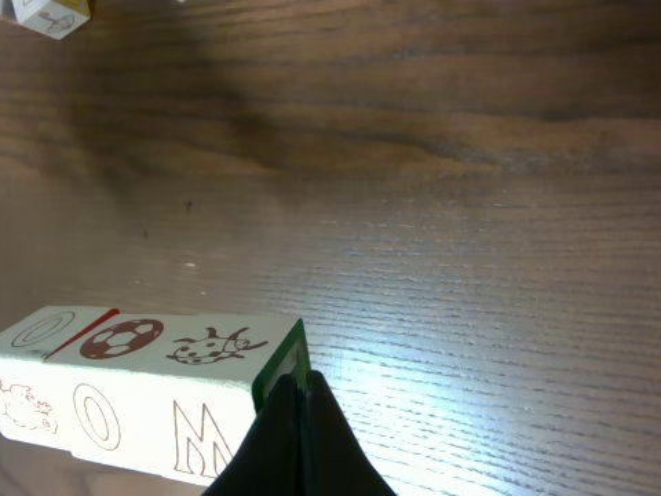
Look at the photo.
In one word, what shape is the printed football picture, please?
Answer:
Round
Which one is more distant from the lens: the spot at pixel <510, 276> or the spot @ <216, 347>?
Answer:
The spot at pixel <510, 276>.
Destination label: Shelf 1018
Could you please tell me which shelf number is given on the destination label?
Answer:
Shelf 1018
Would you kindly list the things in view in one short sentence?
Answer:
There are white blocks with printed pictures and letters, a dark gripper tip and a brown wood-grain surface.
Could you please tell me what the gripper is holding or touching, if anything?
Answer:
The dark gripper tip appears to be at the green end of a white block, though it isn't clear whether they touch.
